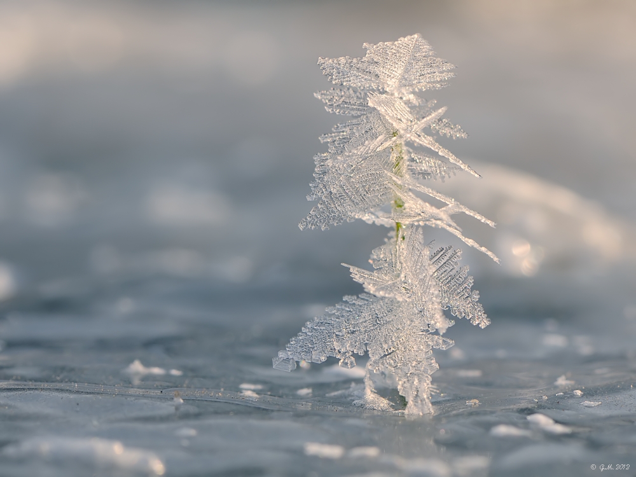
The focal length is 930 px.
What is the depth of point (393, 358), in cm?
12.3
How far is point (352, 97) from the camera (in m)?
0.122
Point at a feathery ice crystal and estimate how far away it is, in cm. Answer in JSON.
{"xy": [390, 200], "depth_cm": 12.4}
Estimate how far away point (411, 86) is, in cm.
12.2
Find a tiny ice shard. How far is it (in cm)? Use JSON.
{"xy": [547, 424], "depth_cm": 11.7}
